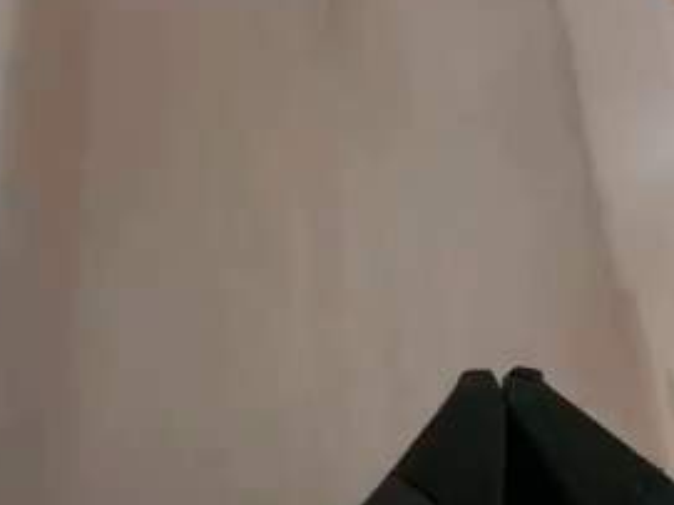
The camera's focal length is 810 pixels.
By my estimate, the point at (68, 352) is 0.141 metres from the camera.
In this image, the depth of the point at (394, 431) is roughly 0.157 metres.
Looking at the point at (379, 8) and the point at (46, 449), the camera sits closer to the point at (46, 449).
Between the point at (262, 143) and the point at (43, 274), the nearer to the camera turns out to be the point at (43, 274).
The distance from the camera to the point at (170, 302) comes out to 0.151 metres.
